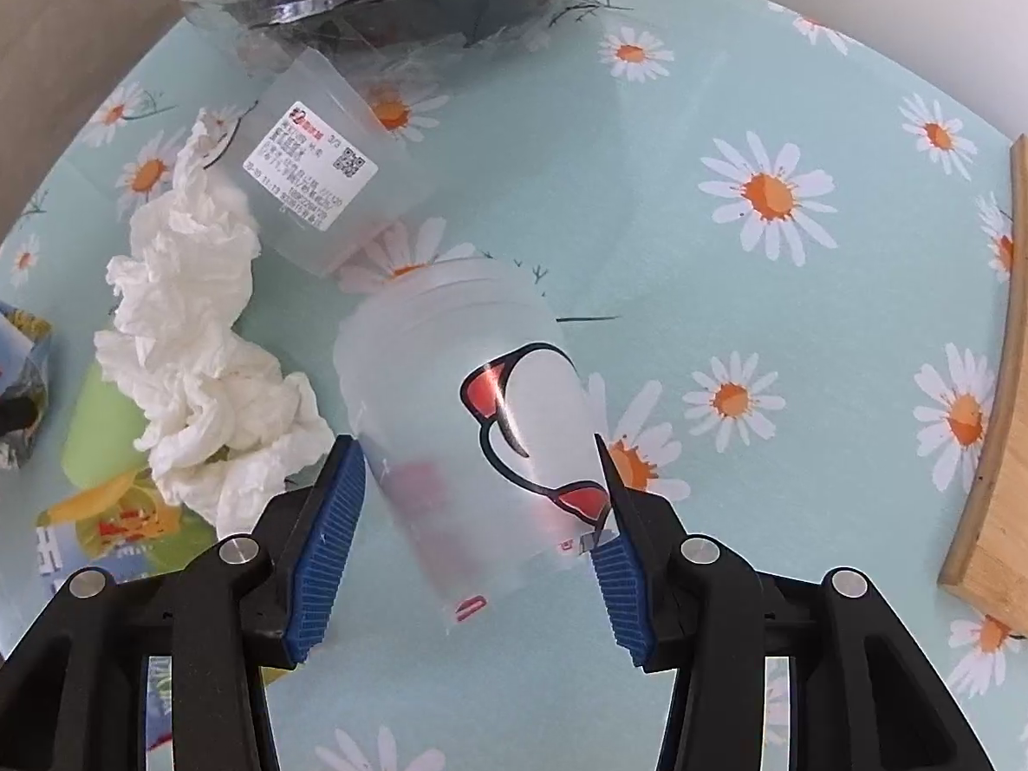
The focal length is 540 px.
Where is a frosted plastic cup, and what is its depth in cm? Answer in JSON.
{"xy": [470, 414], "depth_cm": 10.6}
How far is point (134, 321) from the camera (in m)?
0.132
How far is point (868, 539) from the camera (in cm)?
14.0
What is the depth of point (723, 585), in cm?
6.6
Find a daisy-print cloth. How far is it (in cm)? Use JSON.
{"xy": [764, 226], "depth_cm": 19.2}
